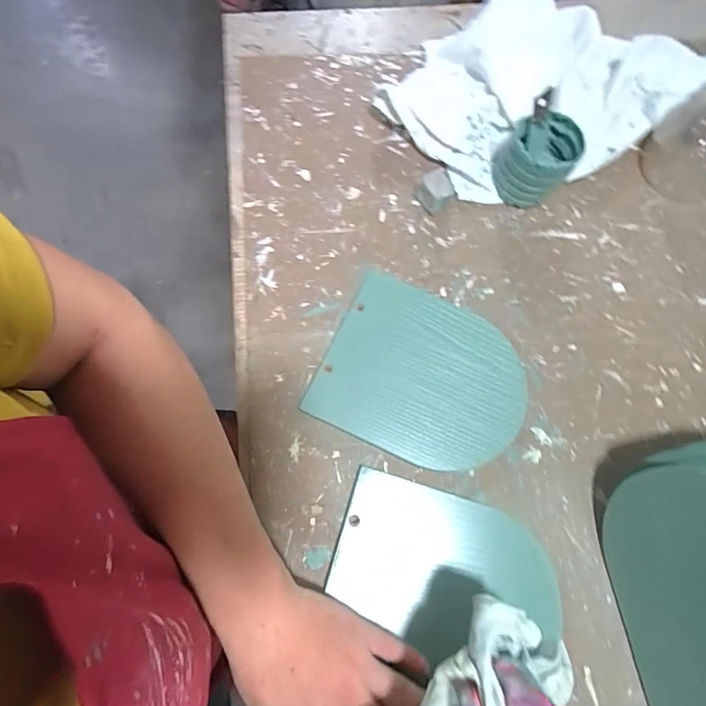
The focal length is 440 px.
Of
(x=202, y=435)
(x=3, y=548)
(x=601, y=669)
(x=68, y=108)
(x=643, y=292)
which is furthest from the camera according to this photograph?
(x=68, y=108)

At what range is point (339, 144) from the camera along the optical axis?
1.530ft

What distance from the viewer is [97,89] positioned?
1884 millimetres

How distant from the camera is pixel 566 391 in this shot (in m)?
0.39

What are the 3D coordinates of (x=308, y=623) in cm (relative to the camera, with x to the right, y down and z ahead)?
(-2.8, 17.3, 28.0)

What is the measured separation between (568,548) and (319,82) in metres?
0.53

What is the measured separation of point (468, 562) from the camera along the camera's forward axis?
1.084 ft

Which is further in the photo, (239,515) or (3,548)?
(239,515)

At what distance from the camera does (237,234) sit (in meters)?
0.43

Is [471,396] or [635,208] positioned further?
[635,208]

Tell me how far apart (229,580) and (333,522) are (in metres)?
0.10

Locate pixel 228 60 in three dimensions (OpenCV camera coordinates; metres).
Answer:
(-0.144, -0.339, 0.507)

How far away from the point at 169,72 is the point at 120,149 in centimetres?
37.0

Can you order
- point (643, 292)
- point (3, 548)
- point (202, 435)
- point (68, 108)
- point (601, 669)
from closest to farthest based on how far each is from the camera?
point (3, 548) < point (202, 435) < point (601, 669) < point (643, 292) < point (68, 108)

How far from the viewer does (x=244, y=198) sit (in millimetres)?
442

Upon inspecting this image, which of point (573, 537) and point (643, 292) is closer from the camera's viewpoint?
point (573, 537)

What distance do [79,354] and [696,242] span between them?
0.55m

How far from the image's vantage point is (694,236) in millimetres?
448

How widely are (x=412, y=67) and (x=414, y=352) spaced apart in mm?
343

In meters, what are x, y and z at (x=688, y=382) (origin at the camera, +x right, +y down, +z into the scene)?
(0.305, 0.027, 0.397)

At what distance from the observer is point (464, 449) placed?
1.178ft

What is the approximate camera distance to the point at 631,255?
439 millimetres

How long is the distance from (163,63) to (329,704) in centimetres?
215.9
